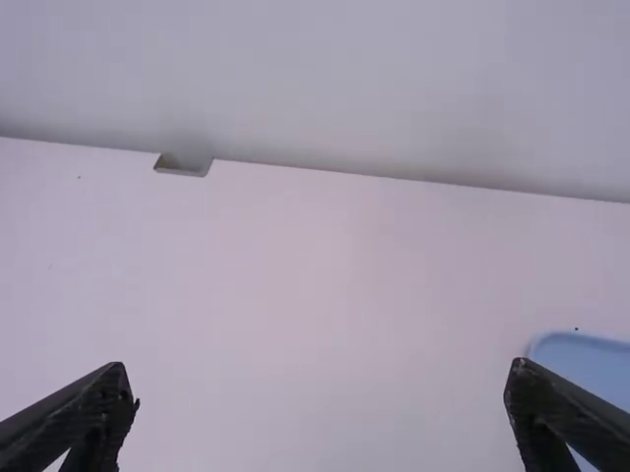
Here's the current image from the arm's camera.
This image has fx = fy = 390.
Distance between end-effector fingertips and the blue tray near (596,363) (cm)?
about 31.5 centimetres
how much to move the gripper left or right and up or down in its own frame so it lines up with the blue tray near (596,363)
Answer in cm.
22.4 centimetres right and 15.0 centimetres down
